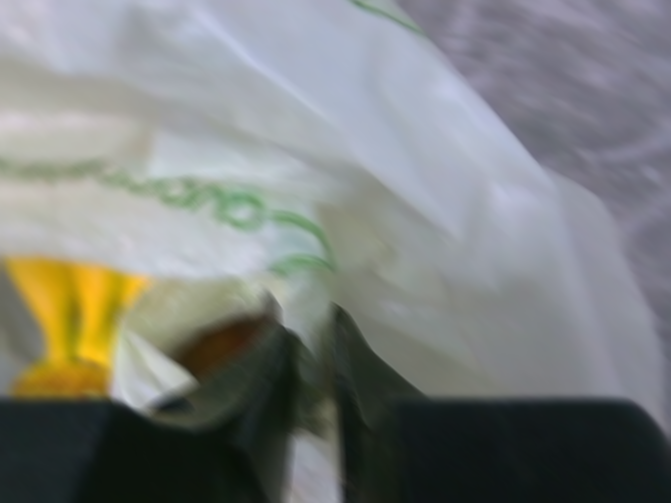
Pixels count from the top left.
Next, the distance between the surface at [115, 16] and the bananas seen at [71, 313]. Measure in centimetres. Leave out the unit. 14.0
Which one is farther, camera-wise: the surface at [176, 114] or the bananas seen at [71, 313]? bananas seen at [71, 313]
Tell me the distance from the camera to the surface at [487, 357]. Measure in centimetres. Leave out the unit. 21.8
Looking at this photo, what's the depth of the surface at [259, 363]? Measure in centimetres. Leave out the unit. 9.7
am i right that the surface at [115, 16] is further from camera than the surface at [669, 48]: No
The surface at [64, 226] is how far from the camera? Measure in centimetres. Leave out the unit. 15.2
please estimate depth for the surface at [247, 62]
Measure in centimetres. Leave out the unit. 17.0
